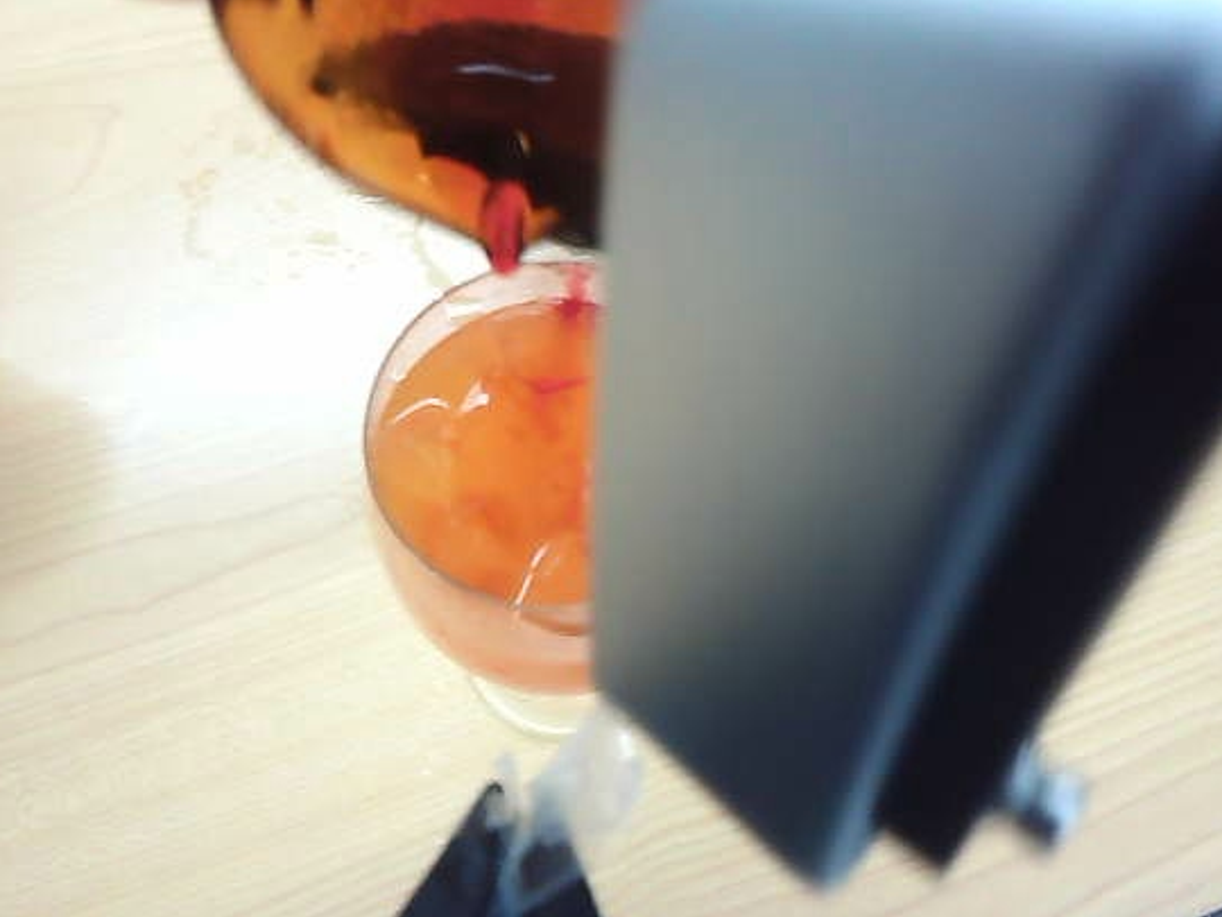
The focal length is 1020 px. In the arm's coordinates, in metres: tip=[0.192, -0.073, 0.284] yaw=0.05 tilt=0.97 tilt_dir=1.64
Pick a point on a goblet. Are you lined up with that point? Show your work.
Goblet: pixel (483, 481)
Spot straight below the gripper: (605, 900)
Offset right in the picture ≈ -0.018 m
Offset up in the picture ≈ 0.064 m
Picture right, in the arm's axes = (cos(yaw), sin(yaw)) = (cos(0.05), sin(0.05)) = (0.999, 0.050)
Picture up, in the arm's axes = (-sin(yaw), cos(yaw)) = (-0.050, 0.999)
Move = offset right · picture right + offset up · picture up = -0.018 · (0.999, 0.050) + 0.064 · (-0.050, 0.999) = (-0.021, 0.063) m
Target = tip + move = (0.192, -0.073) + (-0.021, 0.063) = (0.171, -0.010) m
Length of the move = √((-0.021)² + 0.063²) = 0.066 m
Lined up (within 0.02 m)? 0.066 ≥ 0.02, so no
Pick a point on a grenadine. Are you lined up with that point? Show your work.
Grenadine: pixel (508, 225)
Spot straight below the gripper: (605, 900)
Offset right in the picture ≈ -0.006 m
Offset up in the picture ≈ 0.069 m
Picture right, in the arm's axes = (cos(yaw), sin(yaw)) = (cos(0.05), sin(0.05)) = (0.999, 0.050)
Picture up, in the arm's axes = (-sin(yaw), cos(yaw)) = (-0.050, 0.999)
Move = offset right · picture right + offset up · picture up = -0.006 · (0.999, 0.050) + 0.069 · (-0.050, 0.999) = (-0.009, 0.069) m
Target = tip + move = (0.192, -0.073) + (-0.009, 0.069) = (0.183, -0.004) m
Length of the move = √((-0.009)² + 0.069²) = 0.070 m
Lined up (within 0.02 m)? 0.070 ≥ 0.02, so no
